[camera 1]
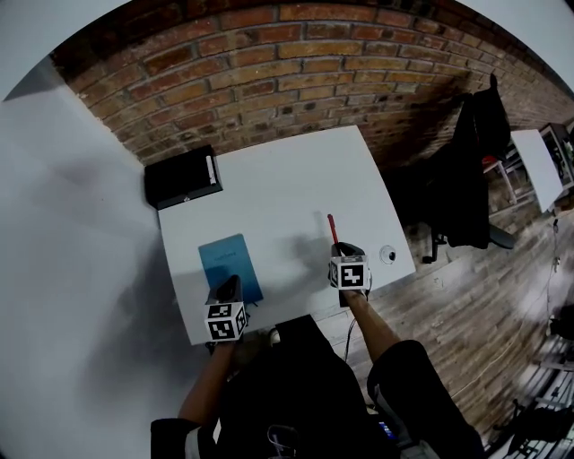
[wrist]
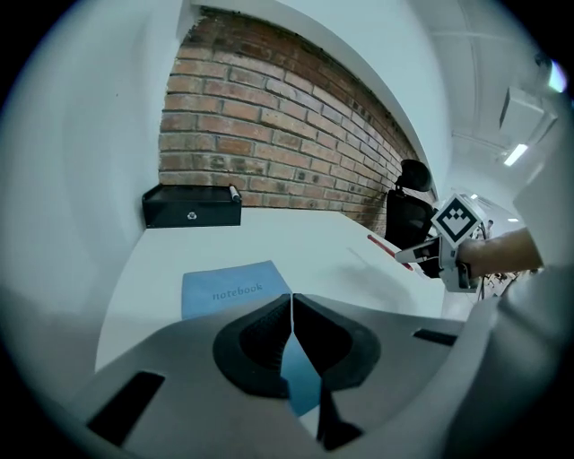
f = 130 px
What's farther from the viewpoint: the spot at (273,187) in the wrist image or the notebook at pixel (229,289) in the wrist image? The spot at (273,187) in the wrist image
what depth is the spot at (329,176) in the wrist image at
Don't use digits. Sixty-one centimetres
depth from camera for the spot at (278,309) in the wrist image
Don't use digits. Eight centimetres
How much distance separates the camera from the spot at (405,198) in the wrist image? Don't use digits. Seventy-one centimetres
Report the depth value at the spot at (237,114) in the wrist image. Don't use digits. Thirty-three centimetres
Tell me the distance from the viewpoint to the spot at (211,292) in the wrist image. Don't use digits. Sixteen centimetres
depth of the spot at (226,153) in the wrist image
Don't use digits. Thirty-eight centimetres
